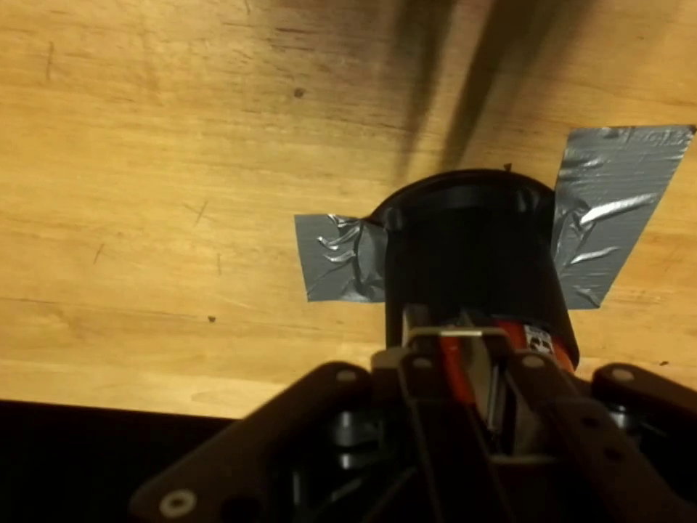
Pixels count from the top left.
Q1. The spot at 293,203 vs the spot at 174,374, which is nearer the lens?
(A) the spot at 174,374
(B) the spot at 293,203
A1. B

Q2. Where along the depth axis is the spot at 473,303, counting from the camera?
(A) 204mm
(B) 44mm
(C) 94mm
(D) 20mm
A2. A

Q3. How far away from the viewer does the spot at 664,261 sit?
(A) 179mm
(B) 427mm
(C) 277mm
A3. C

